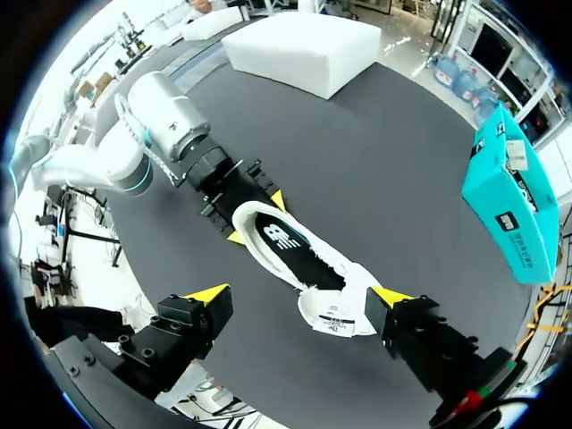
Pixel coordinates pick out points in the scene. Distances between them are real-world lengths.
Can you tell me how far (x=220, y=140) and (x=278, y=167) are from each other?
0.17m

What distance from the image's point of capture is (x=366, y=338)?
28.0cm

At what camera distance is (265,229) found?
29.5 centimetres

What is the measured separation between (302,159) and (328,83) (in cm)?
19.5

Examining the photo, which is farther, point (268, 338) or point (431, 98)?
point (431, 98)

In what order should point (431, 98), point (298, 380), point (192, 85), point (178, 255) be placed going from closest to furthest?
point (298, 380), point (178, 255), point (431, 98), point (192, 85)

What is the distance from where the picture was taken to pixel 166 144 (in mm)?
223

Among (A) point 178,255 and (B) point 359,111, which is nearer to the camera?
(A) point 178,255

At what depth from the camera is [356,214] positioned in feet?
1.08

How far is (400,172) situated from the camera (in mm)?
336

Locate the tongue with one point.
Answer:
[335,317]

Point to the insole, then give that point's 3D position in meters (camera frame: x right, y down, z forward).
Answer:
(286, 246), at (-0.020, 0.040, 0.289)

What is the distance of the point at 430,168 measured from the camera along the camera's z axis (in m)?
0.33

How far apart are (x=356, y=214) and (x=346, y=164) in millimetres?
100

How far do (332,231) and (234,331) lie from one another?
271mm

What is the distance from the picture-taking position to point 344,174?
0.35 m

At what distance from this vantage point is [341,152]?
1.170 ft

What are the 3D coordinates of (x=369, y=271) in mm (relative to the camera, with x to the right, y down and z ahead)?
(123, 90, 306)

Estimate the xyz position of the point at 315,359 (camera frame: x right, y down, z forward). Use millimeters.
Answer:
(29, 261, 280)
